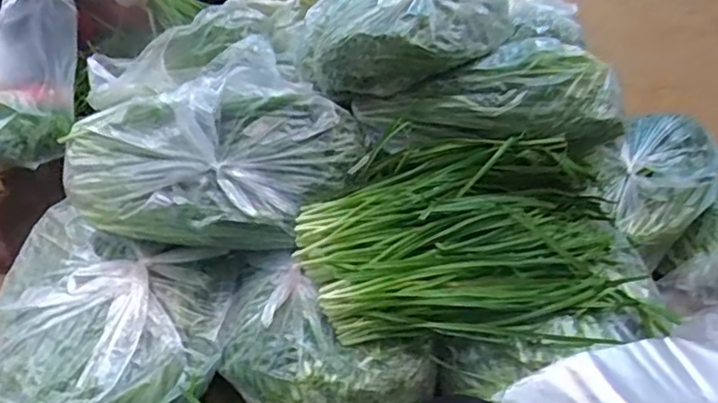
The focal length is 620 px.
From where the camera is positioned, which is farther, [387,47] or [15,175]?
[15,175]

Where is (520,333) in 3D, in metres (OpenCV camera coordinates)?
(0.212, 0.174, 0.821)

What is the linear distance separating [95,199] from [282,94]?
315 millimetres

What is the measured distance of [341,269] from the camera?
2.781 feet

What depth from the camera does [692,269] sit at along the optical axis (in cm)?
112.1

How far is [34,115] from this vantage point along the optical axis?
1.258 metres

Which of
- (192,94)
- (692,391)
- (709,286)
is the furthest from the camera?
(709,286)

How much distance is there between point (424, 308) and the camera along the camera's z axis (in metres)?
0.825

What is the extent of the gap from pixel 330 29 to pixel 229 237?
37.6cm

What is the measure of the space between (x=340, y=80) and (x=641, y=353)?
23.23 inches

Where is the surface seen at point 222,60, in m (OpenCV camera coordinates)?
(-0.278, -0.286, 1.270)

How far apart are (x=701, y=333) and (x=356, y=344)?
54.9cm

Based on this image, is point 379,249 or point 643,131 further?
point 643,131

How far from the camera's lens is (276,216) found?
925 millimetres

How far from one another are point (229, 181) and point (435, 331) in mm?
366

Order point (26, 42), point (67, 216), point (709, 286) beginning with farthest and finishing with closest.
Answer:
point (26, 42) → point (709, 286) → point (67, 216)

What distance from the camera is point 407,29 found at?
3.179 feet

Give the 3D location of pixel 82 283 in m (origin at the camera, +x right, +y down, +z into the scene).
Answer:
(-0.403, 0.119, 0.906)

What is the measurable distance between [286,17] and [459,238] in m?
0.899

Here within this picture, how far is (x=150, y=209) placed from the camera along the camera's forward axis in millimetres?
891

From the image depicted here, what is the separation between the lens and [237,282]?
0.960 metres

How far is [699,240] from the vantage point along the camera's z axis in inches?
48.05
